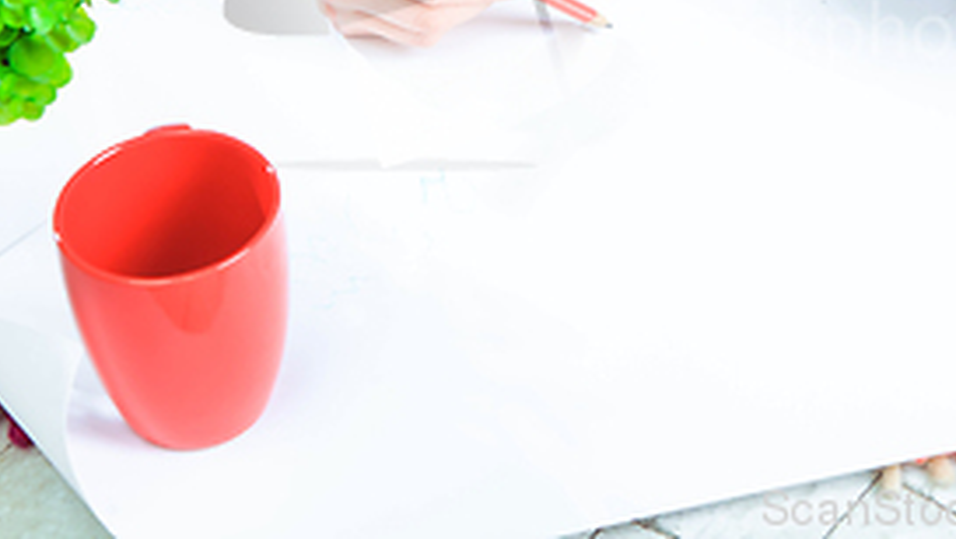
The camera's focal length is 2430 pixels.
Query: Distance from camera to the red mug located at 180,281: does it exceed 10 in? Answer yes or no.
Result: Yes.
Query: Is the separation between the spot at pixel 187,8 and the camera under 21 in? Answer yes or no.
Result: No.
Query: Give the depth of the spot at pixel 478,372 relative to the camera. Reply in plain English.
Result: The camera is 29.6 in from the spot at pixel 478,372.
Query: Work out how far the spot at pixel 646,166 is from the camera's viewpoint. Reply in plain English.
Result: Roughly 31.6 in.
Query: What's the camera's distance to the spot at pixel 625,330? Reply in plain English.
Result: Somewhere near 30.0 in.
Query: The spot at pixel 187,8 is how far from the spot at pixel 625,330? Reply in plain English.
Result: The distance is about 8.1 in.
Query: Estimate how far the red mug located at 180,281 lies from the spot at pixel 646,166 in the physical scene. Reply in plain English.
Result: Straight line: 7.1 in.
